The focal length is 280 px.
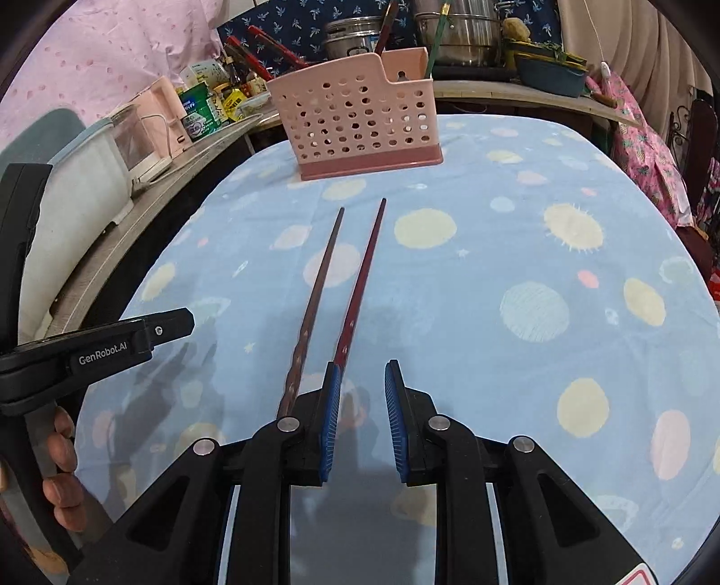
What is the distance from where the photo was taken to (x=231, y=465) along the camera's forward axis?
0.207 feet

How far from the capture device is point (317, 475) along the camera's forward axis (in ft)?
0.209

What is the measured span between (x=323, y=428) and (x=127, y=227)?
0.431 meters

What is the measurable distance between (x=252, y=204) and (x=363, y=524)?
364 millimetres

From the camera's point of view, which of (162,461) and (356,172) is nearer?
(162,461)

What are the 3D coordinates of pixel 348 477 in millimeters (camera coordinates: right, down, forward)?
(-7, 89, 122)

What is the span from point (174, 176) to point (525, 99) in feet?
2.510

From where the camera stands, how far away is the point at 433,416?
8.2 centimetres

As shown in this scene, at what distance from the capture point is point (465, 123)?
1.261 feet

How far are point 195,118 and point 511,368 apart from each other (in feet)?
3.237

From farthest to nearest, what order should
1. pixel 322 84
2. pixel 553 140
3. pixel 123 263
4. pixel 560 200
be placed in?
pixel 123 263, pixel 553 140, pixel 322 84, pixel 560 200

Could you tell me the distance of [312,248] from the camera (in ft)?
0.791

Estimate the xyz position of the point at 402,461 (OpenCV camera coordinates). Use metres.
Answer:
(0.012, 0.045, 0.069)

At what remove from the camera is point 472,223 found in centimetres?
21.5

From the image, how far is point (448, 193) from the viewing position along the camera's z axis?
24.9cm

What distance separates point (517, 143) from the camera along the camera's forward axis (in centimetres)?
30.6

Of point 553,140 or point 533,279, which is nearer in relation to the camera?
point 533,279

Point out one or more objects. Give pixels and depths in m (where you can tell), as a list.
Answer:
- pink perforated utensil holder [360,119]: 0.265 m
- cooker [463,32]
